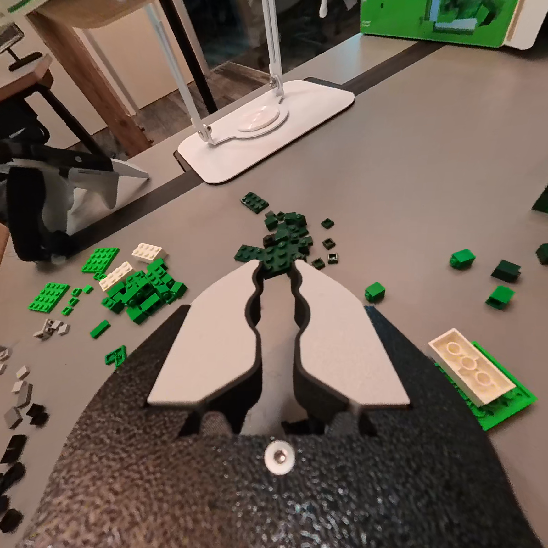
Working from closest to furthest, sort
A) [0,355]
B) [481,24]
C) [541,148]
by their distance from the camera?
[541,148] → [0,355] → [481,24]

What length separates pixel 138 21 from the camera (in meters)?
2.637

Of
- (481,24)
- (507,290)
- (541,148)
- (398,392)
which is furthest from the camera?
(481,24)

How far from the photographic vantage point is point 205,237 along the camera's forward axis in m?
0.255

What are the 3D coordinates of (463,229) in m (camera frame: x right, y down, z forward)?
(0.135, -0.031, 0.179)

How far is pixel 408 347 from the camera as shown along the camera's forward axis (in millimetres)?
77

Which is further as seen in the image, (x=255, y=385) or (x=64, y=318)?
(x=64, y=318)

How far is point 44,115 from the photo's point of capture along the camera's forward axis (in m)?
2.564

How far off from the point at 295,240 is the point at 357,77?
31.9 cm

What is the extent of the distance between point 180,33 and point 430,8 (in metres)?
1.178

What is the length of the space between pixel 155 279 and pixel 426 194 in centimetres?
23.9

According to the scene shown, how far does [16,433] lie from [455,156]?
1.346ft

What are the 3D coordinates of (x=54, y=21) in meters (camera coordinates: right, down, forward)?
(-1.262, -1.455, 1.526)

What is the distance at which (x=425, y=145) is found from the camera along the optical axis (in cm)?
24.3

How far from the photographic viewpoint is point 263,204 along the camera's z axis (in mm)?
253

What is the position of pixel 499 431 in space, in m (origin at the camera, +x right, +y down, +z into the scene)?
(0.103, 0.072, 0.112)

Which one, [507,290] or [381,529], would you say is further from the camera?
[507,290]

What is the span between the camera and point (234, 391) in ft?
0.218

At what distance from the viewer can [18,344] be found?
0.238 meters

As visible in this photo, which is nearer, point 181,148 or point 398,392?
point 398,392

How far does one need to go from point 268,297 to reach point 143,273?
125mm

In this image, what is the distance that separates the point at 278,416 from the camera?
142 millimetres

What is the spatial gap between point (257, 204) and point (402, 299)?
6.39 inches
